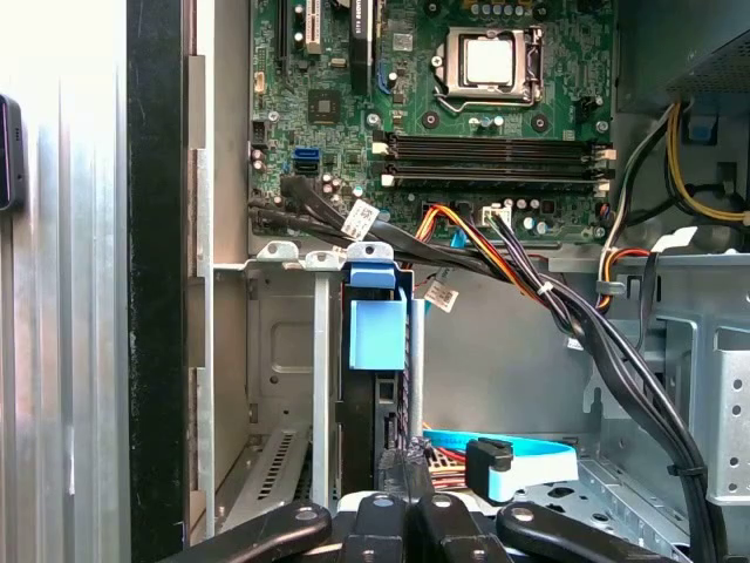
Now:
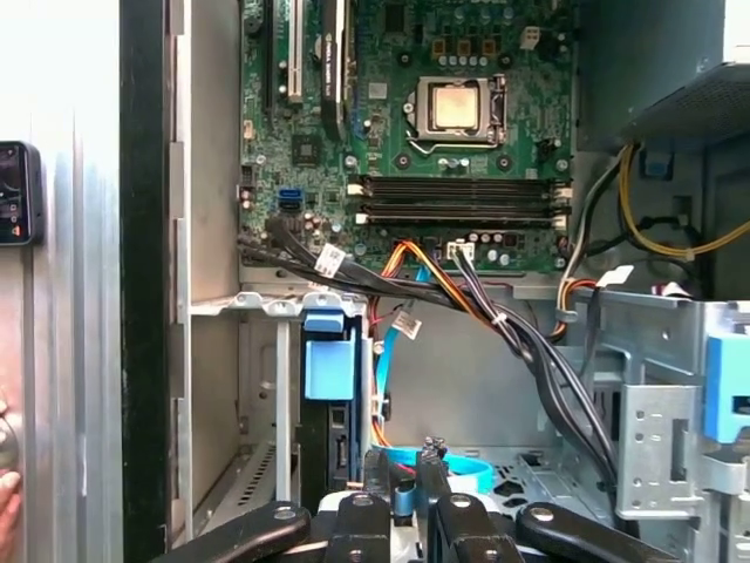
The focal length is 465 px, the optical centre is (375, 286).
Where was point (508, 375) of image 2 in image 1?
[544, 356]
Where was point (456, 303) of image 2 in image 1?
[497, 271]
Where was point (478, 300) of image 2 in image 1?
[522, 268]
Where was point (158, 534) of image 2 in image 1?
[175, 531]
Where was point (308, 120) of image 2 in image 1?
[326, 73]
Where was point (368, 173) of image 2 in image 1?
[393, 131]
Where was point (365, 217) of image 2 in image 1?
[391, 178]
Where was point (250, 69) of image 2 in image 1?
[261, 16]
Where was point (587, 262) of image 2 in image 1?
[626, 233]
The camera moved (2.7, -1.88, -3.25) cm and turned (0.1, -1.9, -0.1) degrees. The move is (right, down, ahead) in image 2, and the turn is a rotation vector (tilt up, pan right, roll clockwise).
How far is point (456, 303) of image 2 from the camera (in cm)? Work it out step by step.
Same point in image 1: (497, 271)
Lens distortion: small
Corrected for the turn = (497, 271) rotated by (-0.1, 1.9, 0.1) degrees = (514, 272)
Disparity in x = 514 − 456 = 58 px
Pixels from centre = 514 − 375 = 139 px
Depth = (focal length × move right − pixels from centre × move ahead) ÷ disparity = (465 × 2.7 − 139 × (-3.25)) ÷ 58 = (1255.5 − (-451.75)) ÷ 58 = 1707.25 ÷ 58 = 29.4 cm
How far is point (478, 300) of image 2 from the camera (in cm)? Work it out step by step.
Same point in image 1: (522, 268)
Lens distortion: small
Corrected for the turn = (522, 268) rotated by (-0.1, 1.9, 0.1) degrees = (539, 269)
Disparity in x = 539 − 478 = 61 px
Pixels from centre = 539 − 375 = 164 px
Depth = (focal length × move right − pixels from centre × move ahead) ÷ disparity = (465 × 2.7 − 164 × (-3.25)) ÷ 61 = (1255.5 − (-533)) ÷ 61 = 1788.5 ÷ 61 = 29.3 cm
